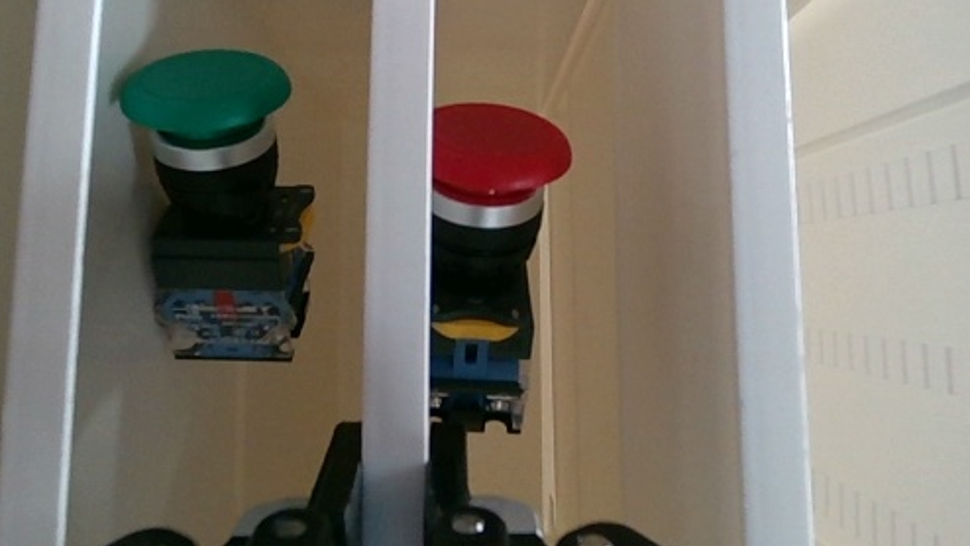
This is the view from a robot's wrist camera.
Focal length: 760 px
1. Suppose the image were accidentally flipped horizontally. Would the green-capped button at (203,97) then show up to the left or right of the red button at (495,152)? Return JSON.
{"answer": "right"}
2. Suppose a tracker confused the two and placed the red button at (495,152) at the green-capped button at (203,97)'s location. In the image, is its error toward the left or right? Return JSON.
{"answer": "left"}
